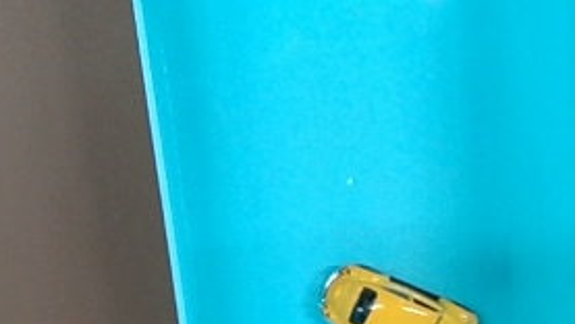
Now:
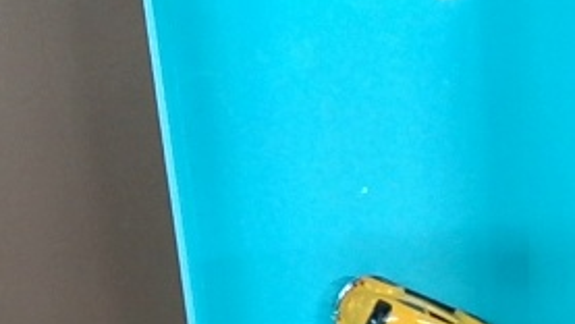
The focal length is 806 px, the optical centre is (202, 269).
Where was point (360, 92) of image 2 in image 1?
[345, 85]
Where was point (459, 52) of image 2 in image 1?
[441, 46]
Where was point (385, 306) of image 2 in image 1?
[370, 293]
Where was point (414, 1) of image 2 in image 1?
out of view
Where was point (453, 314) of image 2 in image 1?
[437, 301]
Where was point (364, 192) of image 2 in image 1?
[350, 182]
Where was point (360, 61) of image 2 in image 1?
[344, 55]
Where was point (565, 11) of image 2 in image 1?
[542, 5]
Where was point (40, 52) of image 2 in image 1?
[33, 48]
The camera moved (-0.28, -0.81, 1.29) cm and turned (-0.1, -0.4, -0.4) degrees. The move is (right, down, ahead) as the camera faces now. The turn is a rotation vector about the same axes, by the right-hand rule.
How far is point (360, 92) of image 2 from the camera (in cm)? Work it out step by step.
In image 1: (345, 85)
Lens distortion: small
Corrected for the turn = (345, 85) rotated by (0.1, 0.4, 0.4) degrees = (352, 84)
Shift in x = 352 - 360 = -8 px, too small to triangulate
Depth by eye ≈ 51.1 cm
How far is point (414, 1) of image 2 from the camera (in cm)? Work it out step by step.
In image 1: out of view, so can't triangulate
Depth by eye ≈ 50.0 cm
